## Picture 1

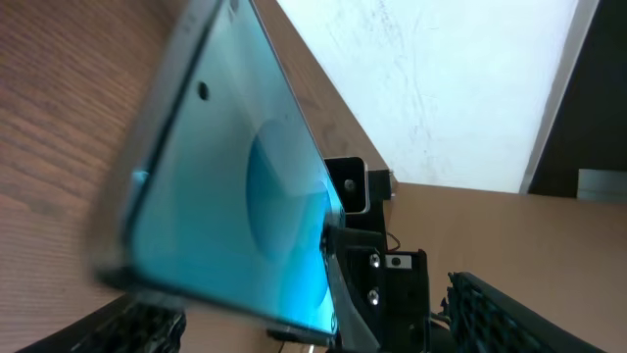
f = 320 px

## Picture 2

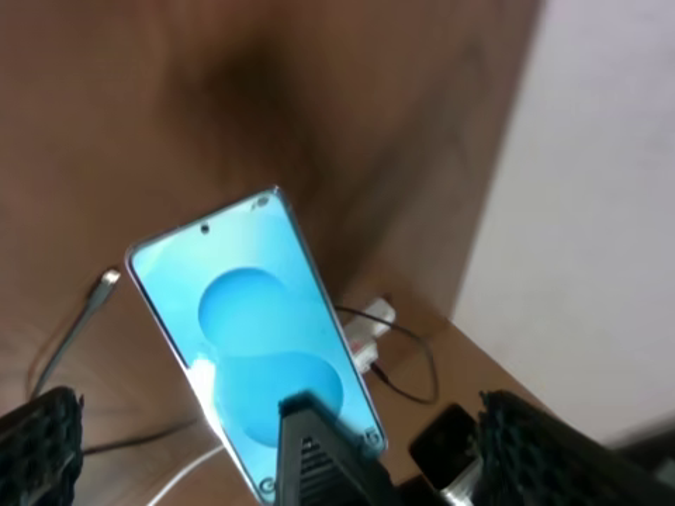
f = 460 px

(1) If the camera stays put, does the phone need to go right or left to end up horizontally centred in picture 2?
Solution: Right
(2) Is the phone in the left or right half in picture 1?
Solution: Left
